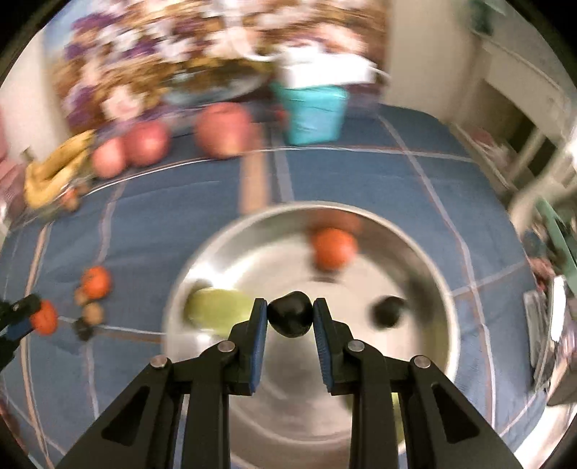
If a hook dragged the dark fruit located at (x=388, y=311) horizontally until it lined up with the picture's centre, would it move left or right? Left.
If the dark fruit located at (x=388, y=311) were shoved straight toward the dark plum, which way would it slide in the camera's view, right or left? Left.
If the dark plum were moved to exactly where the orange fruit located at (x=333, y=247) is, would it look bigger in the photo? No.
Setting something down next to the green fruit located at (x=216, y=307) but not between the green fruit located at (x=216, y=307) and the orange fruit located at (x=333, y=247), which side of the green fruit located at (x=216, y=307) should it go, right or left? Left.
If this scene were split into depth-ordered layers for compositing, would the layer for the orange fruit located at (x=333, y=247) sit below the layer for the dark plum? Yes.
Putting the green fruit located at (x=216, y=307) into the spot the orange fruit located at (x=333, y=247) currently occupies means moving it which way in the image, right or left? Right.
